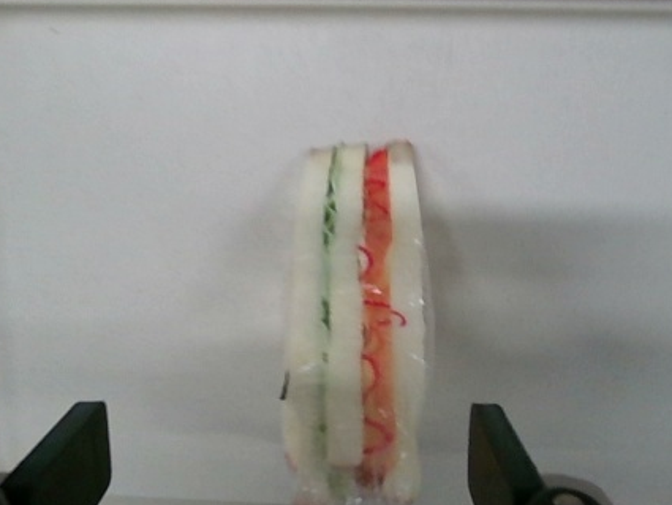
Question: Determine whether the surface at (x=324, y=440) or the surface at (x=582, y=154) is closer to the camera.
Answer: The surface at (x=324, y=440).

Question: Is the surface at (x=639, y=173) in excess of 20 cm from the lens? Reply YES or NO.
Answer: YES.

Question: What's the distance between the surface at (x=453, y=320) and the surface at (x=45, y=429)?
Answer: Approximately 21.6 cm.

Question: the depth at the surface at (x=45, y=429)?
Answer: Approximately 32.1 cm.

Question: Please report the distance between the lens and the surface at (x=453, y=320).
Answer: Approximately 29.2 cm.

